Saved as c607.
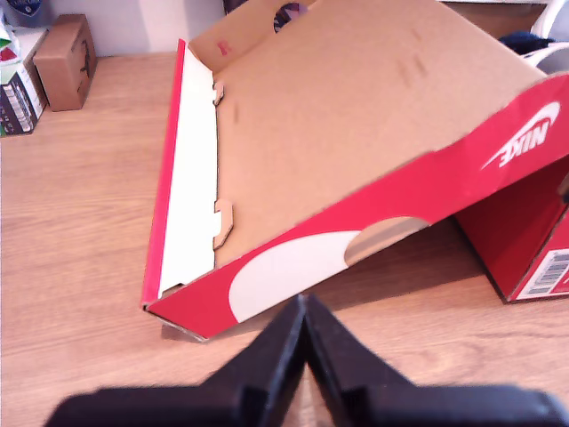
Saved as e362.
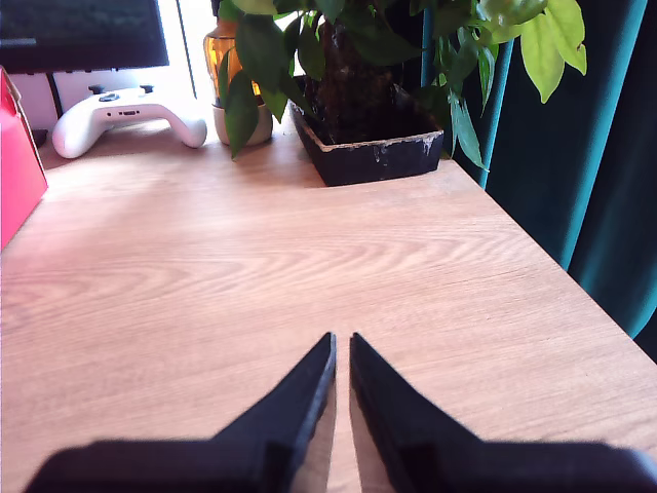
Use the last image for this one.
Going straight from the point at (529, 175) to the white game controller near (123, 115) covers 51.8 centimetres.
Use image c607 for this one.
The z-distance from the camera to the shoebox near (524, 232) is 21.3 centimetres.
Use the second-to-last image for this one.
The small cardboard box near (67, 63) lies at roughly 38.9 centimetres from the camera.
